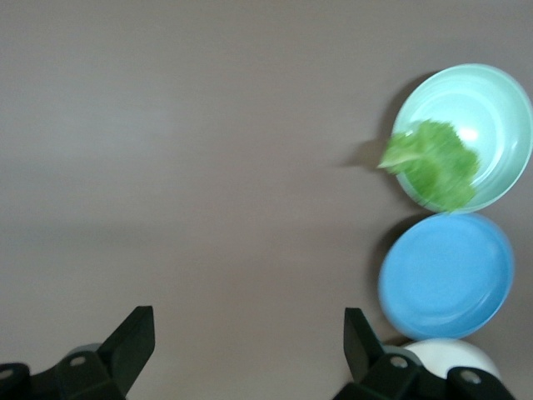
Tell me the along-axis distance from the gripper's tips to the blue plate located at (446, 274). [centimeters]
around 30.9 centimeters
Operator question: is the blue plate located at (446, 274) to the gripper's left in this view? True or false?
false
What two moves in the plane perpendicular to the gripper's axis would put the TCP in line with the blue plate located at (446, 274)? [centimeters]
27.5 centimeters to the right, then 7.1 centimeters down
